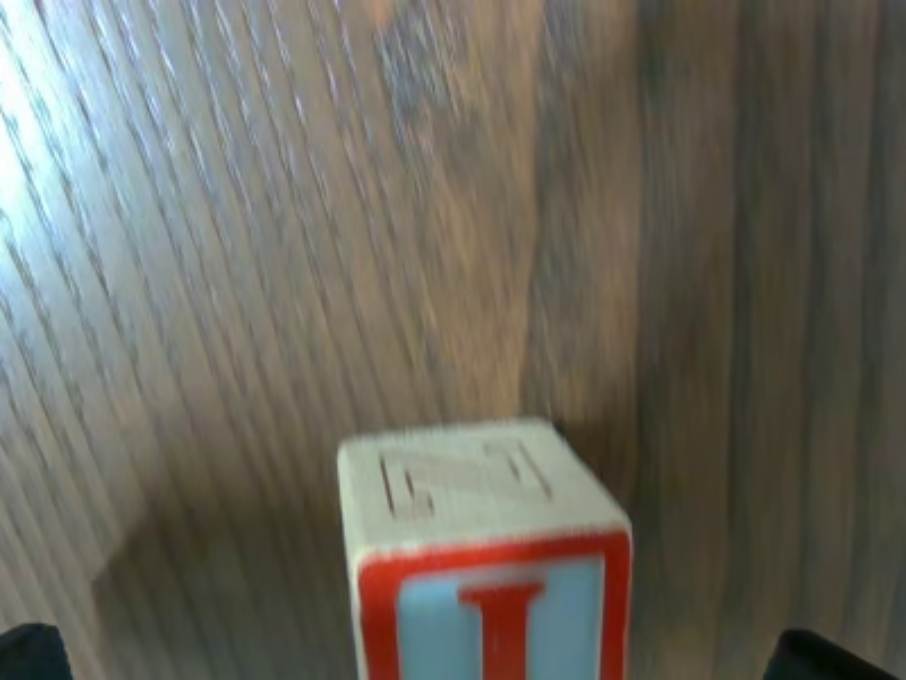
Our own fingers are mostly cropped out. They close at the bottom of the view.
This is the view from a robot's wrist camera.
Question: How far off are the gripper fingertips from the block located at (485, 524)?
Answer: I'd put it at 28 millimeters.

